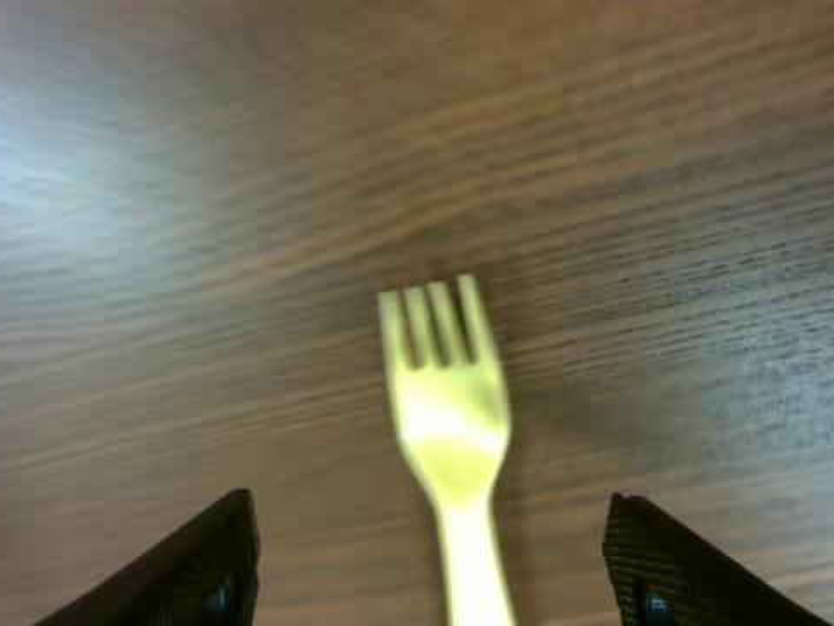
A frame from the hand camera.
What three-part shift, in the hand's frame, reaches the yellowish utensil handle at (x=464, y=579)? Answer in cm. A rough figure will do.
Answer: right: 0, down: 6, forward: 4
